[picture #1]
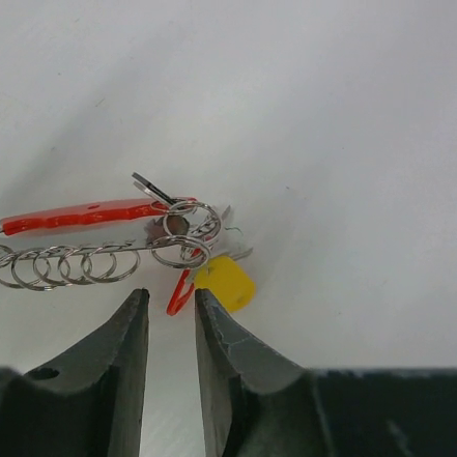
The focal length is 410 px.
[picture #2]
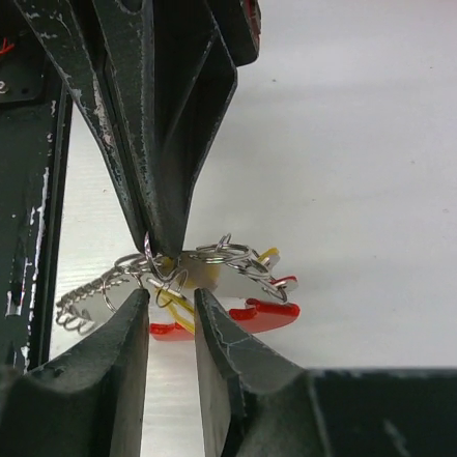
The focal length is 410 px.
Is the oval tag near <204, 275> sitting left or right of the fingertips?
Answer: right
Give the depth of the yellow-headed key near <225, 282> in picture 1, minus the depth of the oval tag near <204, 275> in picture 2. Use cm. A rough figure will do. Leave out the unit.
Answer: 3
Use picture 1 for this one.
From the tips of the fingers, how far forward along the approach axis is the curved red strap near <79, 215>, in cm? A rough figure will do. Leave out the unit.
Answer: 7
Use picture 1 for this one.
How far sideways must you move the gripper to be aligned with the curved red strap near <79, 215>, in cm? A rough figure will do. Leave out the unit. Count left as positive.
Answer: 5
